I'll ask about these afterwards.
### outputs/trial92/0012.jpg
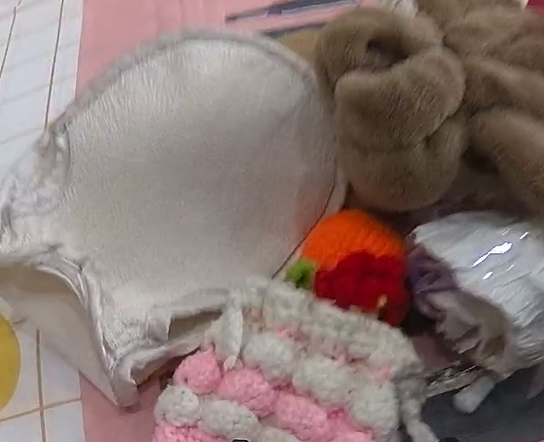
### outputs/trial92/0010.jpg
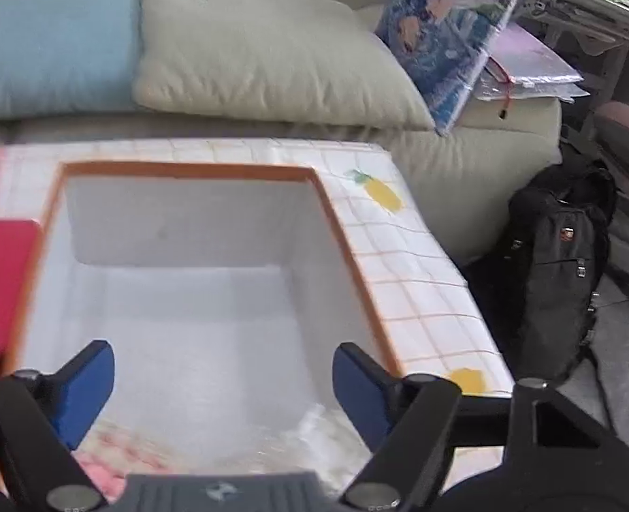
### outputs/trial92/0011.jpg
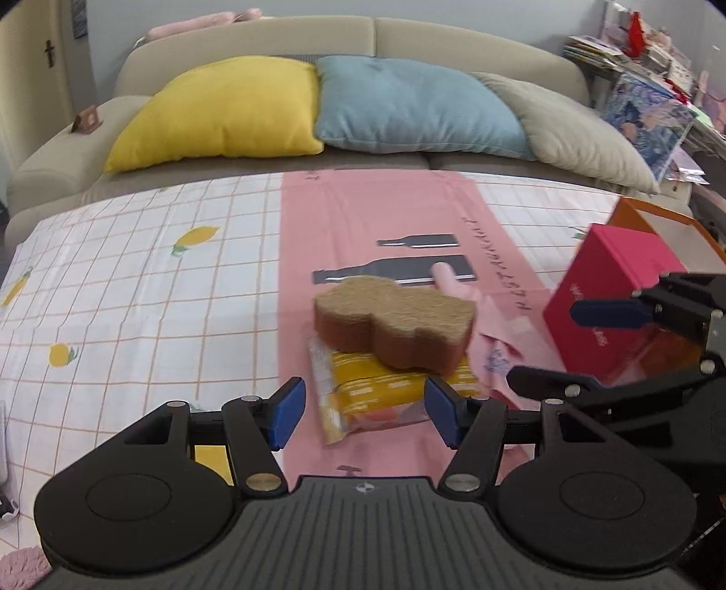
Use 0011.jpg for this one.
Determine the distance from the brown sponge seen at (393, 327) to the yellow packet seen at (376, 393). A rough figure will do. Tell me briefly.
Around 5 cm, point to point.
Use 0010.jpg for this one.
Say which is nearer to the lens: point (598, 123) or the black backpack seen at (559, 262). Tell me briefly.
The black backpack seen at (559, 262) is closer to the camera.
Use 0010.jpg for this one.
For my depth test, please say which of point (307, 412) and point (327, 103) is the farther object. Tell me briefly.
The farther one is point (327, 103).
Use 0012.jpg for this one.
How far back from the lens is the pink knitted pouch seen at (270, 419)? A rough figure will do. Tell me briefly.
17 cm, roughly.
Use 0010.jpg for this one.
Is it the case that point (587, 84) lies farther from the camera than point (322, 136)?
yes
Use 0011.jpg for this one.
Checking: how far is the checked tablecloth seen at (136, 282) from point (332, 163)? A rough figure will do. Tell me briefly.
It comes to 36 cm.
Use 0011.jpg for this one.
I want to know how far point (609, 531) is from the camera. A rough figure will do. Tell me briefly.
4 cm from the camera.
